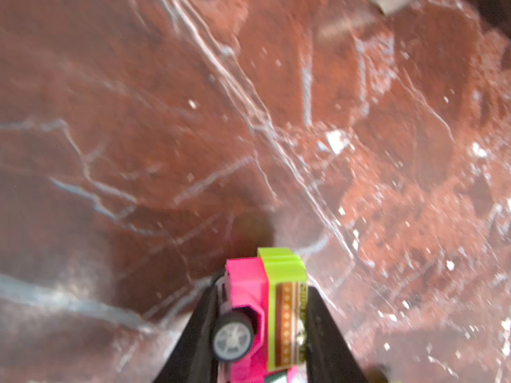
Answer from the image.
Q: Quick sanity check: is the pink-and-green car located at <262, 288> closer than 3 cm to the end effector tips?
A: Yes.
